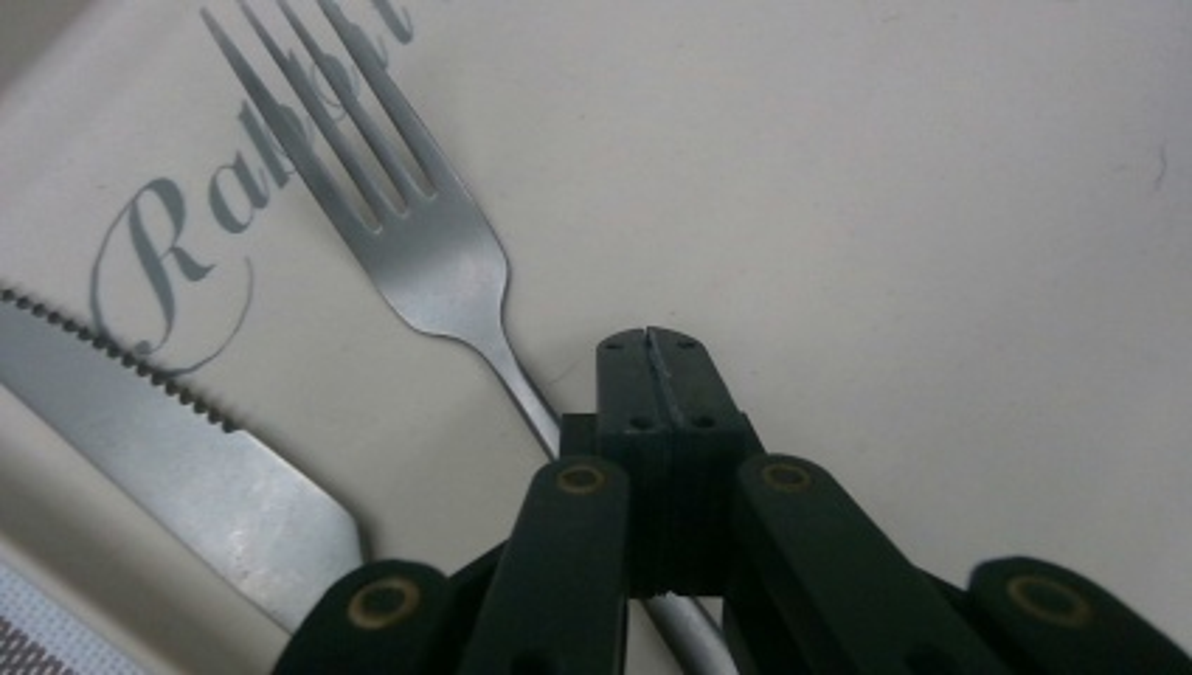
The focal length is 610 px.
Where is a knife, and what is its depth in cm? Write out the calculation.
Location: (170, 451)
Edge pixels: (124, 489), (201, 399)
Size in pixels = √((201 − 124)² + (489 − 399)²) = 118 px
Actual size ≈ 2.0 cm
Distance from the camera = focal length × actual size / size in pixels = 610 × 2.0 / 118 = 10.3 cm
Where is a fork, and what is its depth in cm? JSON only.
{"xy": [423, 232], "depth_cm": 11.6}
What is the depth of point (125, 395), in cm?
10.9
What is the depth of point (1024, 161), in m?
0.125
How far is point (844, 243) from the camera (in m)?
0.121
